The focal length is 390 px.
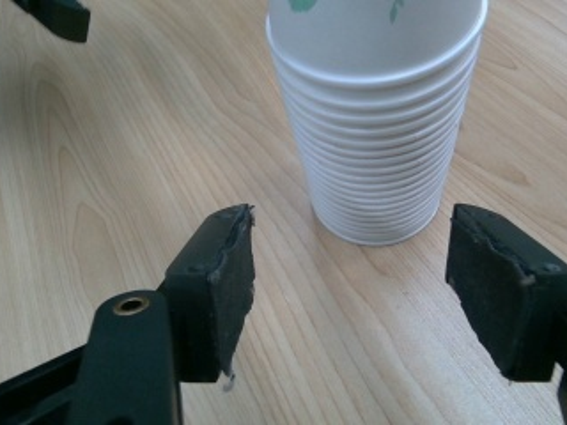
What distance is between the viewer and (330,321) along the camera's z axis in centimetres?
18.5

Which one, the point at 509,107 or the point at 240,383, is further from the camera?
the point at 509,107

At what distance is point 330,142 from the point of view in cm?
13.6

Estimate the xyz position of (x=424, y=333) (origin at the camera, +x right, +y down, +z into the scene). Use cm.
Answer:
(6.5, 5.6, 17.3)

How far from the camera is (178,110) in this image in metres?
0.284

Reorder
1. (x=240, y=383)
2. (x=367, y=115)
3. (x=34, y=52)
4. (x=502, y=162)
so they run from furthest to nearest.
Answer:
1. (x=34, y=52)
2. (x=502, y=162)
3. (x=240, y=383)
4. (x=367, y=115)

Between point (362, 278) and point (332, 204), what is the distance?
0.044 metres

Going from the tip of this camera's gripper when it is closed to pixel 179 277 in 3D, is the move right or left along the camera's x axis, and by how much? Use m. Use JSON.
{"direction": "left", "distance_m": 0.038}

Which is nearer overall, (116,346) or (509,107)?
(116,346)

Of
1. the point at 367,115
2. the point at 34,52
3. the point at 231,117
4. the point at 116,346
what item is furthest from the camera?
the point at 34,52

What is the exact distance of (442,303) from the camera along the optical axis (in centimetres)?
17.7

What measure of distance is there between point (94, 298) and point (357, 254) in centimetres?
14.5

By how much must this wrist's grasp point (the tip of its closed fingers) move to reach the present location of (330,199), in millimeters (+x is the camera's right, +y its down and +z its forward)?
(2, -12, 63)

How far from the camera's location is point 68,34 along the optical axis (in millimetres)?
185

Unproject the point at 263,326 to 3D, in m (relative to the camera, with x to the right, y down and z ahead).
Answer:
(-0.009, 0.056, 0.191)

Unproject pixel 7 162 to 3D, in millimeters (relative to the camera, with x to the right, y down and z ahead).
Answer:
(-195, -36, 292)

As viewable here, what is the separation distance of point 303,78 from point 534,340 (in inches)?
3.69

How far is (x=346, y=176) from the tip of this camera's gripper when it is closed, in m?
0.045

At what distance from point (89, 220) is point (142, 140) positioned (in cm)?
6.5

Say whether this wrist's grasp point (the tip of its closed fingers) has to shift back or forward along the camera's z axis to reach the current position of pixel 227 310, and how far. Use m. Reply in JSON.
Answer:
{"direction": "back", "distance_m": 0.033}

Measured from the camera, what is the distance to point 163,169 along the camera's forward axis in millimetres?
258

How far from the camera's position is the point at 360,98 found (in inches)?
4.54

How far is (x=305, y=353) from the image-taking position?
0.181 m

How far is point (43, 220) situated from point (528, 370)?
0.898 feet

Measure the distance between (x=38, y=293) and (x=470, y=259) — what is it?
234mm

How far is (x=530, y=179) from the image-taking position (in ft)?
0.651

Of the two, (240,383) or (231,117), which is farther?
(231,117)
